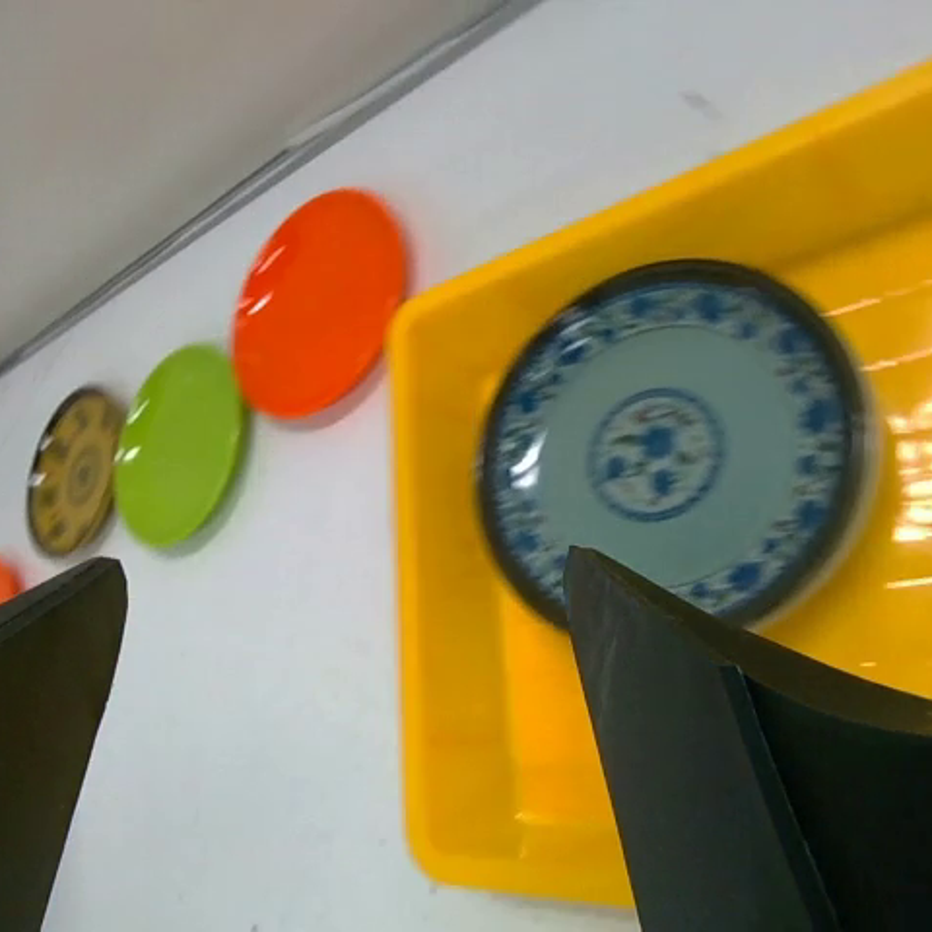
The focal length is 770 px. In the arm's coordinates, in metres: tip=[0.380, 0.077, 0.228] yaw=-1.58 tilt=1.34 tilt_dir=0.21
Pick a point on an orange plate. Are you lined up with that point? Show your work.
Orange plate: at (325, 282)
Where the gripper would land, going straight down: (717, 668)
Gap right in the picture: about -0.192 m
Gap up in the picture: about 0.255 m
Picture right, in the arm's axes = (cos(yaw), sin(yaw)) = (cos(-1.58), sin(-1.58)) = (-0.009, -1.000)
Picture up, in the arm's axes = (-sin(yaw), cos(yaw)) = (1.000, -0.009)
Move = gap right * picture right + gap up * picture up = -0.192 * (-0.009, -1.000) + 0.255 * (1.000, -0.009) = (0.257, 0.190) m
New position = tip + move = (0.380, 0.077) + (0.257, 0.190) = (0.637, 0.267) m
Distance to move = sqrt(0.257^2 + 0.190^2) = 0.320 m
Lined up (within 0.02 m)? 0.320 >= 0.02, so no
